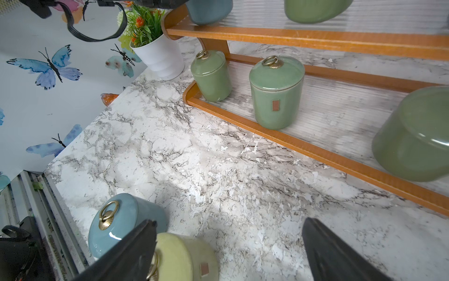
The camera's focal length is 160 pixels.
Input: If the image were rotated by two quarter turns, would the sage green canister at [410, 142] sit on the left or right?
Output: Left
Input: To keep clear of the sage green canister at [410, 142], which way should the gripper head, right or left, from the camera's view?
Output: Left
